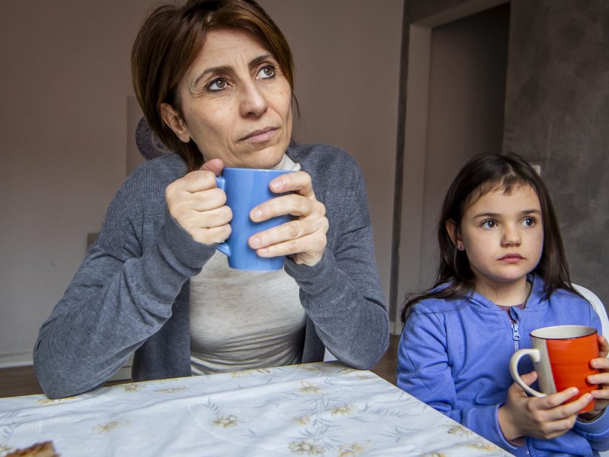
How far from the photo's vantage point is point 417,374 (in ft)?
3.40

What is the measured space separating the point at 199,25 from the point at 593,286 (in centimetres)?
233

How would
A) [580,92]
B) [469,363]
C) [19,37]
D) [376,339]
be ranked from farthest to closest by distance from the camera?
[19,37] > [580,92] > [469,363] > [376,339]

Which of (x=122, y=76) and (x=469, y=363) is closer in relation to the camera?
(x=469, y=363)

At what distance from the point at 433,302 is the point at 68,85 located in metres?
2.83

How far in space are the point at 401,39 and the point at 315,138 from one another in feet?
3.30

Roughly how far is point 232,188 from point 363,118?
11.7 ft

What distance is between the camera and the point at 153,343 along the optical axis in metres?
1.02

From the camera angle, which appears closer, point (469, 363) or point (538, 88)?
point (469, 363)

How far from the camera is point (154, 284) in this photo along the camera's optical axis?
708 millimetres

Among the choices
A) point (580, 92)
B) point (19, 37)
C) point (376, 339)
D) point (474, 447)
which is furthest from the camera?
point (19, 37)

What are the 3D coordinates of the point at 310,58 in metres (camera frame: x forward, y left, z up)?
(3.88, -0.04, 1.15)

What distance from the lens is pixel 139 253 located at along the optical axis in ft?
3.27

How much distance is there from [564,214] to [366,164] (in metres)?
1.70

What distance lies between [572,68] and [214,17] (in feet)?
7.44

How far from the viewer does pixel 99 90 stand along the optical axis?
10.9 feet

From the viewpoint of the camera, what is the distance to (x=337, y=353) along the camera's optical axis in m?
0.82

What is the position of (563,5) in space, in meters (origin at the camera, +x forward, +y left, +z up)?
(2.65, -1.22, 1.05)

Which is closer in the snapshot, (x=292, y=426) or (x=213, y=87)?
(x=292, y=426)

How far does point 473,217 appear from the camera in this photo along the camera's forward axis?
1.16 meters

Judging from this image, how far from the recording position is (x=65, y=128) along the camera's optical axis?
330 centimetres

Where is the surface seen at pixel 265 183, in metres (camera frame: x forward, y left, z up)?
(0.63, 0.04, 0.05)

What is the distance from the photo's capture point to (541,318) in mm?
1105
